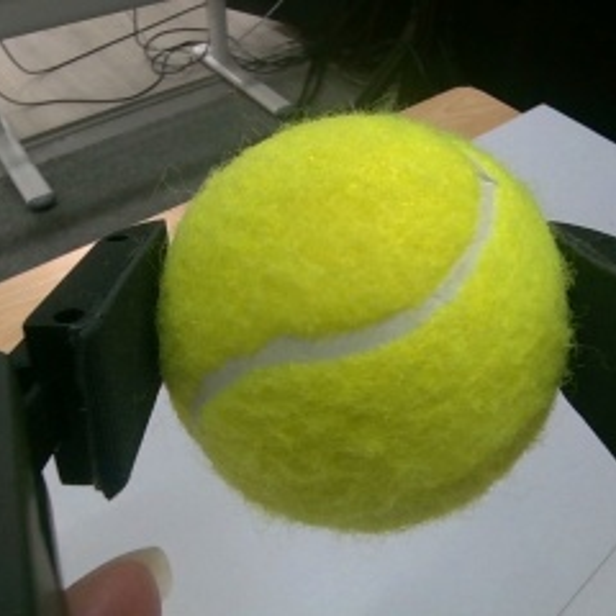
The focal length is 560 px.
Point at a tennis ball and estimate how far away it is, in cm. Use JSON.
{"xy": [365, 334], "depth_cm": 7.6}
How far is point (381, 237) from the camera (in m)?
0.078
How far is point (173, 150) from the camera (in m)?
1.677
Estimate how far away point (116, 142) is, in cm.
168.7
